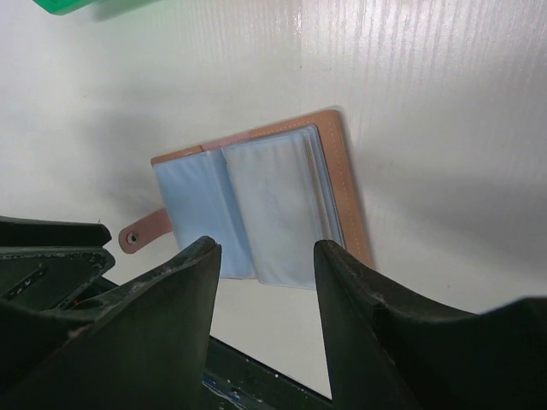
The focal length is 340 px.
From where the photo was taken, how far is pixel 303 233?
203mm

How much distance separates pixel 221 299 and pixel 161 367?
0.694ft

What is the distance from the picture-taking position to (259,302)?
256 millimetres

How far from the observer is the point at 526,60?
126mm

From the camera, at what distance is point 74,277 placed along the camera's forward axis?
0.20 metres

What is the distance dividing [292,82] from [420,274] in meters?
0.12

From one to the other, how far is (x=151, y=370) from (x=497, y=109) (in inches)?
6.03

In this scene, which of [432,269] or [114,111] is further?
[114,111]

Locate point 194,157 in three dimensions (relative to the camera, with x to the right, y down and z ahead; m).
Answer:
(-0.054, -0.031, 0.234)

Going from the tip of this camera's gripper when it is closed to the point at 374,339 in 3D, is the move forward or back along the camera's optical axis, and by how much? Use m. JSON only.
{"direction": "back", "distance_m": 0.083}

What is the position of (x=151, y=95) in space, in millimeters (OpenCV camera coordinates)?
(-87, -78, 244)

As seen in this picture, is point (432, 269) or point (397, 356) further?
point (432, 269)

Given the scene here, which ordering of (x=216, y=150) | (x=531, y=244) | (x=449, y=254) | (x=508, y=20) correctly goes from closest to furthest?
(x=508, y=20) → (x=531, y=244) → (x=449, y=254) → (x=216, y=150)

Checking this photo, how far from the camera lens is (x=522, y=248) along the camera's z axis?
0.15 metres

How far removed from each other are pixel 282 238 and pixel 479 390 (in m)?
0.17

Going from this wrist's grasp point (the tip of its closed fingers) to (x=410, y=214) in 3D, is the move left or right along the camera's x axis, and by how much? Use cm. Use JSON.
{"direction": "right", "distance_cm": 7.3}

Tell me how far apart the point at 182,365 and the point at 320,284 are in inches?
2.44

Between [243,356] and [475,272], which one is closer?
[475,272]

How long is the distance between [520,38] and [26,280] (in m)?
0.26

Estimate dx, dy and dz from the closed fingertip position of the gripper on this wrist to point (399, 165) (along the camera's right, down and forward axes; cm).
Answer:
(6.6, -3.7, 1.5)

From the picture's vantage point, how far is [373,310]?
0.225 ft

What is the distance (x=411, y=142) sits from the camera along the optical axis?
15.8 cm

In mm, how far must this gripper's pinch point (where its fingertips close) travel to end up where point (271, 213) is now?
63

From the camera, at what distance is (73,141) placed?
32.8 centimetres

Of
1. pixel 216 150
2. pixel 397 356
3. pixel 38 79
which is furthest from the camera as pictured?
pixel 38 79

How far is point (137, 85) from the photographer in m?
0.25

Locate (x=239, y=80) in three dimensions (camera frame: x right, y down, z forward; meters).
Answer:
(-0.019, -0.072, 0.199)
